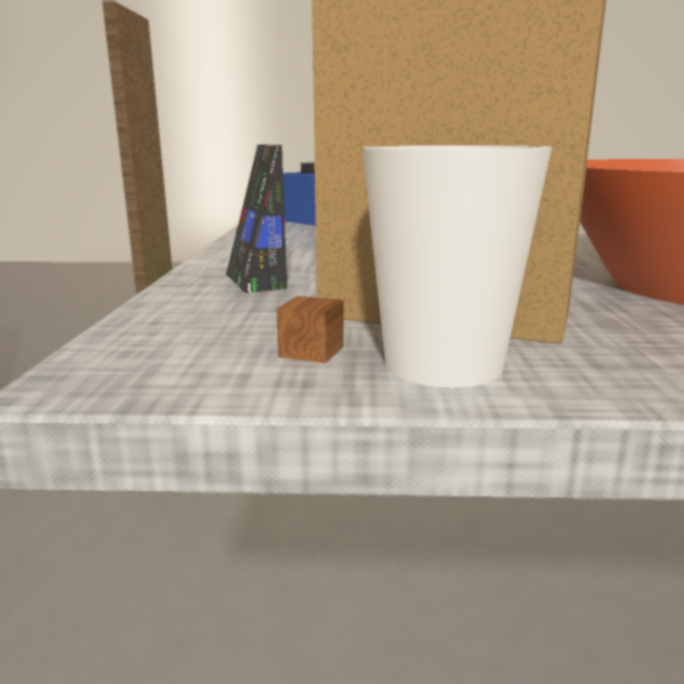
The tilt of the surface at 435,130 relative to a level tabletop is 90 degrees.
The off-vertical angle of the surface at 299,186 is 0 degrees.
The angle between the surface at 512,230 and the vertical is 7 degrees.
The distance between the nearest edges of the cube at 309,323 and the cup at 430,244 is 2.0 cm.
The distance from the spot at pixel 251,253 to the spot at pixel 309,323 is 13.4 cm.
